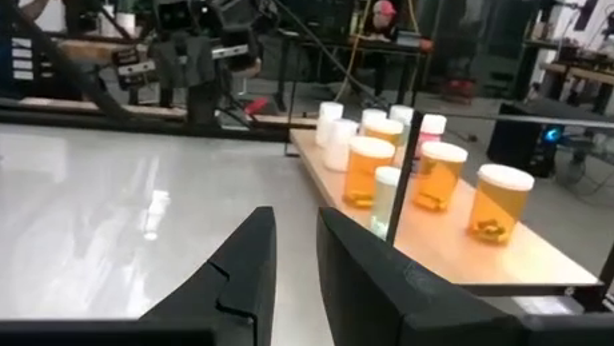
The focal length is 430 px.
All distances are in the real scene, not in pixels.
Measured point to point, the point at column 379, row 247 and the point at column 371, row 285 are 1.1 cm apart.
Relative to the camera, the point at column 371, row 285 sits at a depth of 7.5 cm.
Taking depth into account, the point at column 106, row 147 and the point at column 542, row 210 are 271.7 cm apart.
